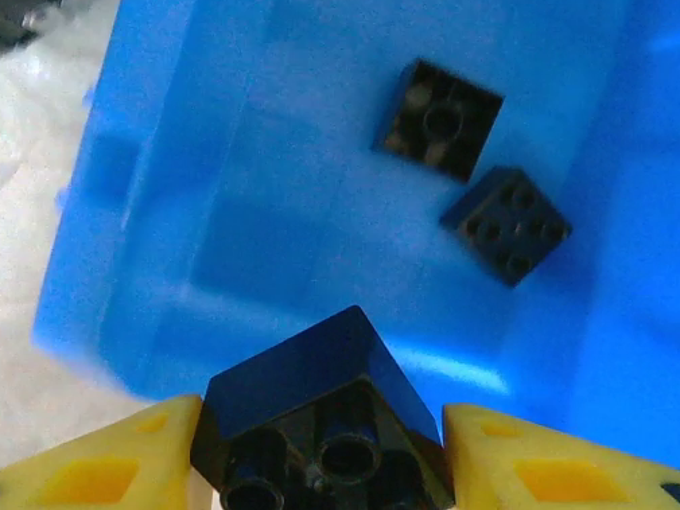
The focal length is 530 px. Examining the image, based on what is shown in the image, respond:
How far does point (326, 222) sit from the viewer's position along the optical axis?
19.6cm

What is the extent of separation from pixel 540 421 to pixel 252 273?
11.6 cm

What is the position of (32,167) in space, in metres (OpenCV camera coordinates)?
(-0.108, -0.031, 0.180)

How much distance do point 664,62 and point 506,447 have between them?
16.2cm

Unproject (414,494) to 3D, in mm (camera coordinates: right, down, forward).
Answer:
(10, 34, 76)

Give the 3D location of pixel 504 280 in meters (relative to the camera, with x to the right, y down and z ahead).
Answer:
(0.060, 0.009, 0.196)

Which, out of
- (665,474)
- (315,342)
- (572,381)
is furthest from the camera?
(572,381)

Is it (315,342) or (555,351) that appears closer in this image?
(315,342)

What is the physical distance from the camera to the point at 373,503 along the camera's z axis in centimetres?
7.8

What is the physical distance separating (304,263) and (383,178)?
0.141 feet

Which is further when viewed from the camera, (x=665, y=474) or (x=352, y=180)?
(x=352, y=180)

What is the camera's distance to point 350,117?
0.191 metres

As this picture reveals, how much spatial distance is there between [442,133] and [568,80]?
63 millimetres

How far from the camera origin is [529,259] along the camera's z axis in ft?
0.627

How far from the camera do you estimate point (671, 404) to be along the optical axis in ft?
0.473

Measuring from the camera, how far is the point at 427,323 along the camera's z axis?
20.9 centimetres

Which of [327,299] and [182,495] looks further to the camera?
[327,299]

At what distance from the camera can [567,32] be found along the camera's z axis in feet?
0.640

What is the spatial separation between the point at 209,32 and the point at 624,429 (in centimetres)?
18.2

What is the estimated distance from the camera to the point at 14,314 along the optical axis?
0.621 ft

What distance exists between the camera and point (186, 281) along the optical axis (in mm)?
192

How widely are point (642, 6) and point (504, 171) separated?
8.0cm

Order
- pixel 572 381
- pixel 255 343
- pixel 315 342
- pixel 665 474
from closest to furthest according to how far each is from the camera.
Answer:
pixel 665 474 < pixel 315 342 < pixel 572 381 < pixel 255 343
